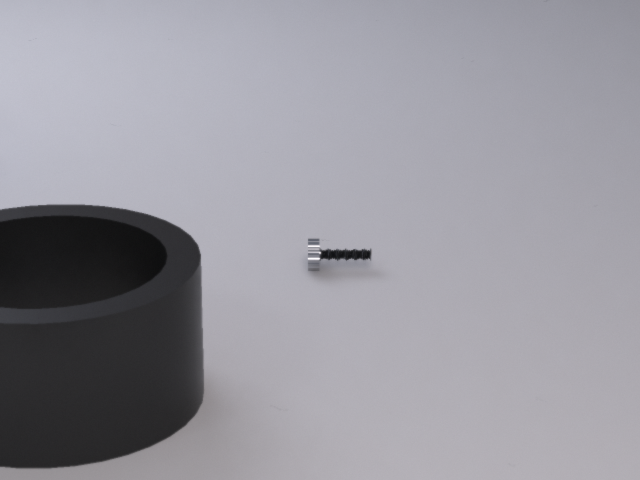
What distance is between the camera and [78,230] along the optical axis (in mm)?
625

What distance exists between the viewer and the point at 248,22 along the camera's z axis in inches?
40.32

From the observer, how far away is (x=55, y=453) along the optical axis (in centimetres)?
56.0

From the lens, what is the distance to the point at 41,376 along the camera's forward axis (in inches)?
21.65

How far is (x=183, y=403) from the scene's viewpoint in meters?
0.58

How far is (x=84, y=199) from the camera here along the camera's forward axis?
30.38 inches

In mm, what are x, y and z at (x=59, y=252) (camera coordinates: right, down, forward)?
(-88, 4, 628)

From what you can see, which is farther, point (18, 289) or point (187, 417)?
point (18, 289)

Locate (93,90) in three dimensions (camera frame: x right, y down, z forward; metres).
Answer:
(-0.111, -0.073, 0.910)

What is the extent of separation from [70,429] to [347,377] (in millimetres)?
104

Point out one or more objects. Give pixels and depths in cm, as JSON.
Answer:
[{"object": "bolt", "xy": [332, 254], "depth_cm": 69.9}]

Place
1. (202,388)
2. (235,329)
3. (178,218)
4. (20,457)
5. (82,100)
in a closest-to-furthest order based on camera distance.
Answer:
(20,457)
(202,388)
(235,329)
(178,218)
(82,100)

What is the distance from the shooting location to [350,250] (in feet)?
2.30

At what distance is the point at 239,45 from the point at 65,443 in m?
0.46

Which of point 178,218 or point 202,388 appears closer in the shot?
point 202,388

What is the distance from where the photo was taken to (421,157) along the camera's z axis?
82.0 centimetres

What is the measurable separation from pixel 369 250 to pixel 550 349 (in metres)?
0.09

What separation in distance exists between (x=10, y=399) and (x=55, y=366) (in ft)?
0.06
